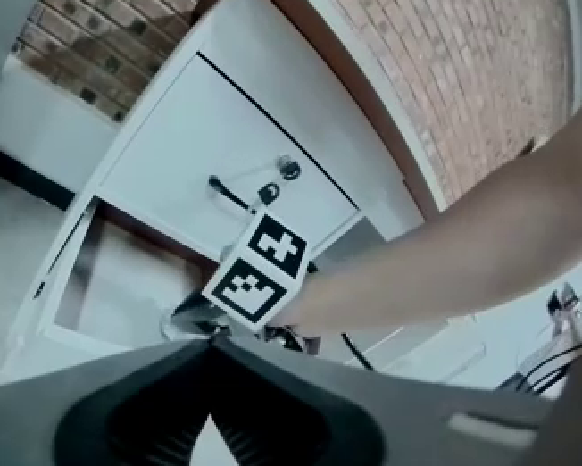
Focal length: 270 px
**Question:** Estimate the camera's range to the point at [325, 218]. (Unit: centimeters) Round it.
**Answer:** In camera coordinates, the point at [325, 218] has a depth of 39 centimeters.

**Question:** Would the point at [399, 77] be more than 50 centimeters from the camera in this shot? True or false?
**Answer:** true

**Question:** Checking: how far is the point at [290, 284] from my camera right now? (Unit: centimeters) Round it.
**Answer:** Seen from the camera, the point at [290, 284] lies at a depth of 23 centimeters.

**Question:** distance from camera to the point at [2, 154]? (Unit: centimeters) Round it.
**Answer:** From where the picture was taken, the point at [2, 154] is about 47 centimeters away.

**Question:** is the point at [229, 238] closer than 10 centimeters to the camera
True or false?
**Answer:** false

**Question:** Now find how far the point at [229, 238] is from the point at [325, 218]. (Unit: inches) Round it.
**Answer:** Between the point at [325, 218] and the point at [229, 238], the distance is 5 inches.

